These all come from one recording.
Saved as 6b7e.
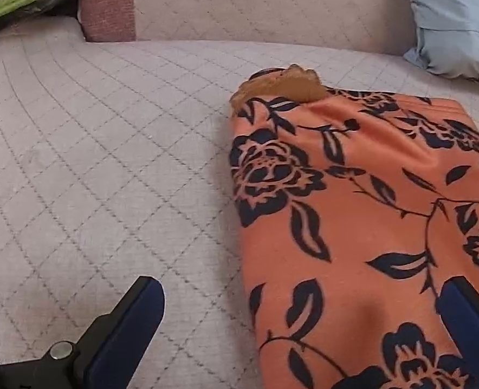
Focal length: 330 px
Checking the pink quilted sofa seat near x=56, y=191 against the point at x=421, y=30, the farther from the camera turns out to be the point at x=421, y=30.
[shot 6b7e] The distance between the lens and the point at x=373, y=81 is 357 millimetres.
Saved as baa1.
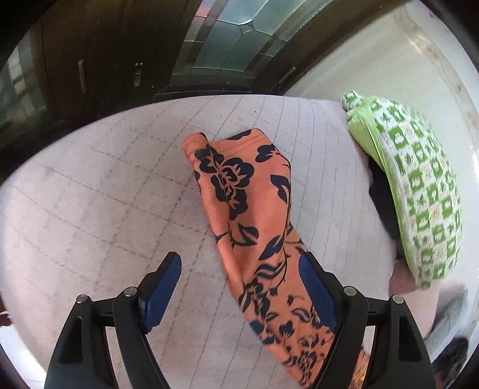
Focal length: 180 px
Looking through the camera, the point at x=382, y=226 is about 319 millimetres away.
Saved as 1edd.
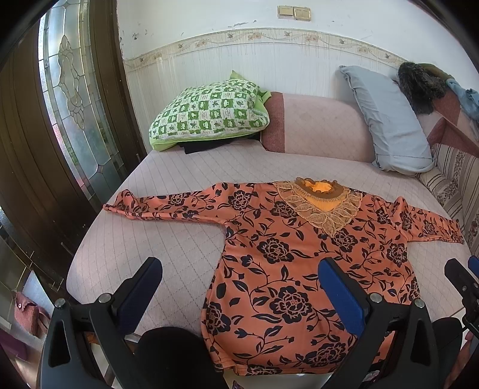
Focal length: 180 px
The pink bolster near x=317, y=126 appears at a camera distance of 636 millimetres.
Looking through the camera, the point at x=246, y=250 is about 345 millimetres away.
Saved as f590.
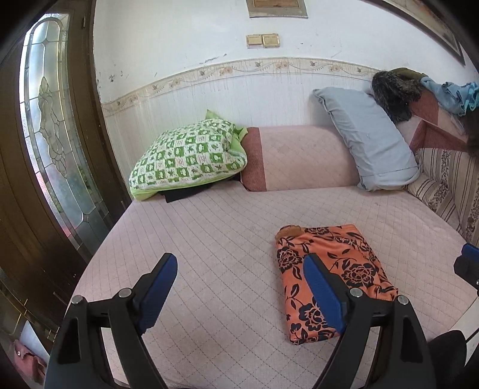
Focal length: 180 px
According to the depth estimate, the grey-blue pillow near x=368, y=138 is 547 millimetres from the camera.
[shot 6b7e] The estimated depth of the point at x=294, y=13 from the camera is 395 millimetres.
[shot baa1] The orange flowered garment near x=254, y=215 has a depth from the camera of 155 millimetres.
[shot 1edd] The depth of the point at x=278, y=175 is 572 millimetres.
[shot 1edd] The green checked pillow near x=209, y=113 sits 581 millimetres from the camera.
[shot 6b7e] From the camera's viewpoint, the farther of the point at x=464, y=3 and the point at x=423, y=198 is the point at x=464, y=3.
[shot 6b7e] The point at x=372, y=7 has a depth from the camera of 397 millimetres.
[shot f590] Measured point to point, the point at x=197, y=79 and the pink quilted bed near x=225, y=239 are 817 millimetres apart.
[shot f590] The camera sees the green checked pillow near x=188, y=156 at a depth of 596 millimetres.
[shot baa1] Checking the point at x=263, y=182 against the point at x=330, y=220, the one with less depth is the point at x=263, y=182.
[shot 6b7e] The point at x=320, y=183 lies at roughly 175 millimetres from the camera.
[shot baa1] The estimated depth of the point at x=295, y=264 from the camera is 166 millimetres.
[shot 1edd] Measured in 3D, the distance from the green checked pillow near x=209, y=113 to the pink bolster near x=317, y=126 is 420 millimetres.
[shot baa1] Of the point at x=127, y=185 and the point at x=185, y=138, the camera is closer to the point at x=127, y=185.
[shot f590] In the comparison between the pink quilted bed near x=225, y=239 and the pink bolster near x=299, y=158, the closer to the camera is the pink quilted bed.
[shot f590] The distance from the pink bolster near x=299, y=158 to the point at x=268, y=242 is 383 millimetres.
